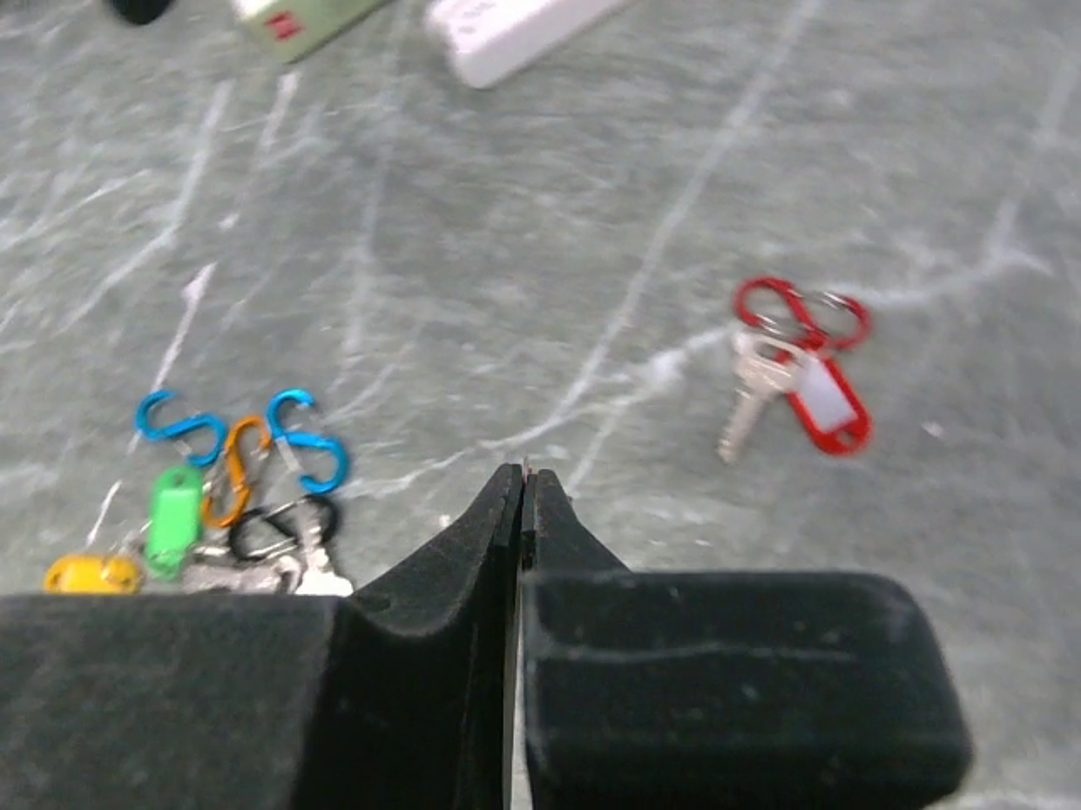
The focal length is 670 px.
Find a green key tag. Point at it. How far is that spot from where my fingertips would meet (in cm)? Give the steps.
Where the fingertips would meet: at (539, 475), depth ≈ 14.9 cm
Green key tag: at (178, 488), depth ≈ 29.4 cm
Forward = object depth - fingertip depth = 29.4 - 14.9 = 14.5 cm
Right of the fingertips ≈ -16.4 cm
Down from the fingertips ≈ 2.3 cm
Total distance = sqrt(forward^2 + right^2 + down^2) = sqrt(14.5^2 + (-16.4)^2 + 2.3^2) = 22.0 cm
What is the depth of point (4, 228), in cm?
36.5
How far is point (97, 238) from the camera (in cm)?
35.0
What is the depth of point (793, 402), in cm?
25.6
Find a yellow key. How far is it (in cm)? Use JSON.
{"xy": [76, 572], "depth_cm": 29.5}
